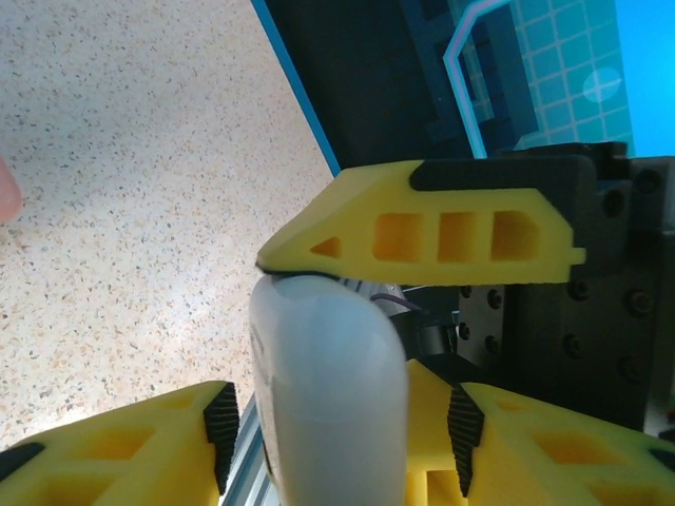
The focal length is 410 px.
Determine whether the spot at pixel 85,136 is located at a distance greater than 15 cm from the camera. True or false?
True
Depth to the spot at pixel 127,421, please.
7.2 cm
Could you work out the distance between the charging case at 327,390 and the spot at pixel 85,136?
28.4 cm
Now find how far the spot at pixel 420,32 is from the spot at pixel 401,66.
5.1 cm
